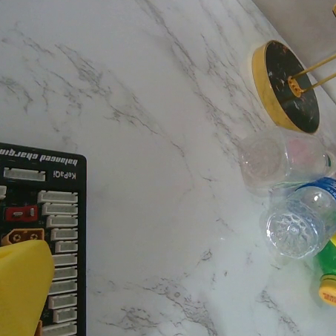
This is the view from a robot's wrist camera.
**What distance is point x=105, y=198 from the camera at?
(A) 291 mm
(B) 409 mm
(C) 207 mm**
(C) 207 mm

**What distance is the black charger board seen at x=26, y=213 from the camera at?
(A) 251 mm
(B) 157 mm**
(B) 157 mm

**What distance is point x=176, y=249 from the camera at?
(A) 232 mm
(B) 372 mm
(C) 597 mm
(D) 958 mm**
(A) 232 mm

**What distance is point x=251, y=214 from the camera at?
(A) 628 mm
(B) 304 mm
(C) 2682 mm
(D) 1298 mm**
(B) 304 mm

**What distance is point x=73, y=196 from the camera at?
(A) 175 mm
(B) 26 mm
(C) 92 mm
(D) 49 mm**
(A) 175 mm

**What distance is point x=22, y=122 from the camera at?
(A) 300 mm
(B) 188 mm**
(B) 188 mm

